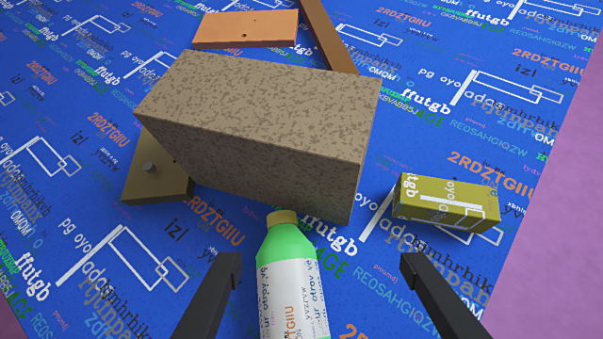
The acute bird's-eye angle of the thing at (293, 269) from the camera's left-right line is 81°.
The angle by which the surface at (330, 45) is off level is 0°.
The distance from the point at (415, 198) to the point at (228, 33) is 16 inches.
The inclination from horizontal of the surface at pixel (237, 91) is 0°.
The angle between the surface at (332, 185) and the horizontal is 90°.
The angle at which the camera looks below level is 59°.
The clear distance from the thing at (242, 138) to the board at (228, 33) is 7 inches.
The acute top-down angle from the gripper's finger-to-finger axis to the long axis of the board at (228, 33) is 4°.
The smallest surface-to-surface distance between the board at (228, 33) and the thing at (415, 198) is 12 inches.
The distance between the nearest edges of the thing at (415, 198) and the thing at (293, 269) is 4 inches.
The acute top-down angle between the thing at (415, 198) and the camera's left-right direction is 14°.
